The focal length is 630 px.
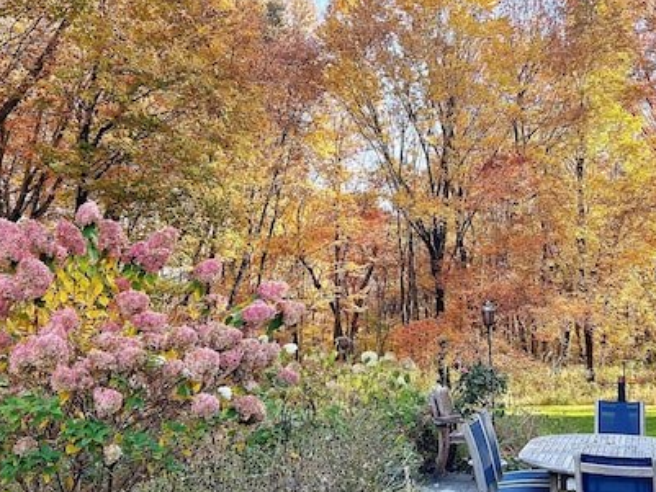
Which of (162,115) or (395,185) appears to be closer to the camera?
(162,115)

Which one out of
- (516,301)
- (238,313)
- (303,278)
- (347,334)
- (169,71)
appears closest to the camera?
(238,313)

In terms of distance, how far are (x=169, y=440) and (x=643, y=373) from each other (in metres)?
13.4

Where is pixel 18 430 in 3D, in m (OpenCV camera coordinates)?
(-1.27, 0.77, 2.74)

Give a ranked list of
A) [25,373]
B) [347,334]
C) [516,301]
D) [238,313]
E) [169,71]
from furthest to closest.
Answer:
[347,334], [516,301], [169,71], [238,313], [25,373]

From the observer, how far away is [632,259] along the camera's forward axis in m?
11.3

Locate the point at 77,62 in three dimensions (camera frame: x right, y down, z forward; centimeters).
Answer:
(-310, -229, 823)

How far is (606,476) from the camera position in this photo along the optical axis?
3089 mm

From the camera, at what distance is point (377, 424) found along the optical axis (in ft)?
17.5

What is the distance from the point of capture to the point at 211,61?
882cm

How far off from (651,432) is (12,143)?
9995 millimetres

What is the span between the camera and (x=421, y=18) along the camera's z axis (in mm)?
9564

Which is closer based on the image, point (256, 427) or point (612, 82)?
point (256, 427)

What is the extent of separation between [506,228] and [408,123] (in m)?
2.43

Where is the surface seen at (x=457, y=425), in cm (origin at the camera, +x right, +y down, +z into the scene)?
(132, 183, 633)

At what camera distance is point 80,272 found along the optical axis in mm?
3305

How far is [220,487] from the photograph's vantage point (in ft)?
11.3

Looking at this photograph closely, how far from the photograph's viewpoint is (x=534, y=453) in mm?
4043

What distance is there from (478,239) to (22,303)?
8.55m

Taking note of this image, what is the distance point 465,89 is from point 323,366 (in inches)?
223

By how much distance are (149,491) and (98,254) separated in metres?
1.31

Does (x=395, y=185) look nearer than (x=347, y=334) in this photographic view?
Yes

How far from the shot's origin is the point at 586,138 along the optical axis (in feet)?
33.9
